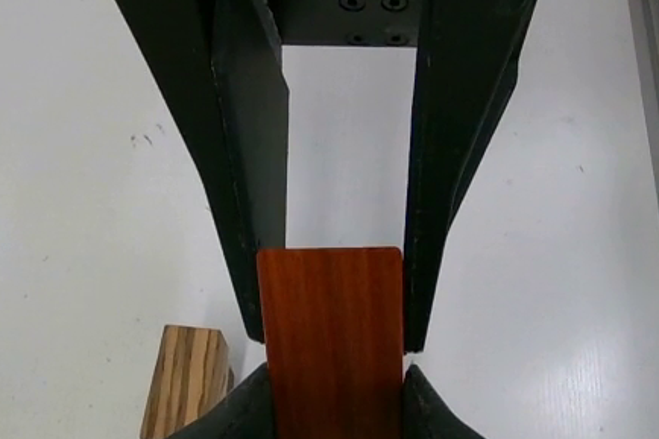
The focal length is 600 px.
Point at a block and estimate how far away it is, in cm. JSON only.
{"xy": [330, 300], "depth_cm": 12.5}
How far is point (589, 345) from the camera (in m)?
0.414
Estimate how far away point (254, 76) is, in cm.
12.3
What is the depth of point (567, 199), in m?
0.458
